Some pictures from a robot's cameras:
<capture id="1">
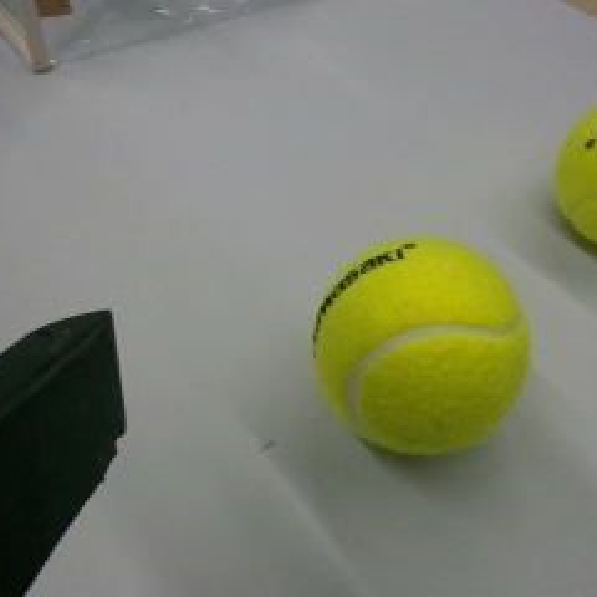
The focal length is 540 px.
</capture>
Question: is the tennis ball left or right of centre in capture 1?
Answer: Right.

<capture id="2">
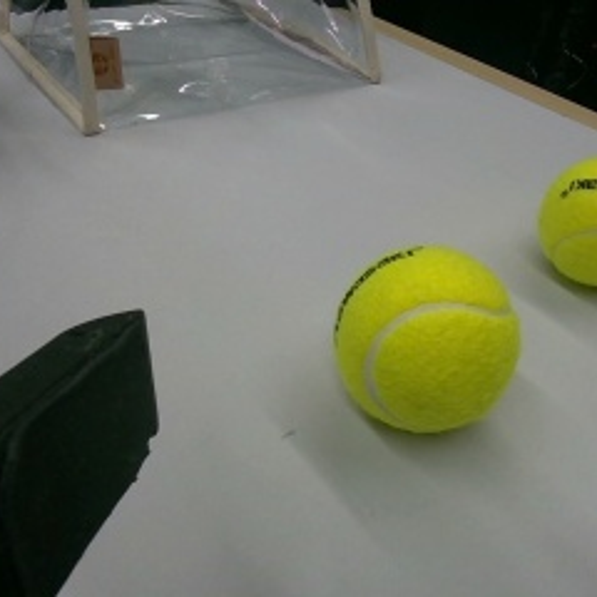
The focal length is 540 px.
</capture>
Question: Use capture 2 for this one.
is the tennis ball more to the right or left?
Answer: Right.

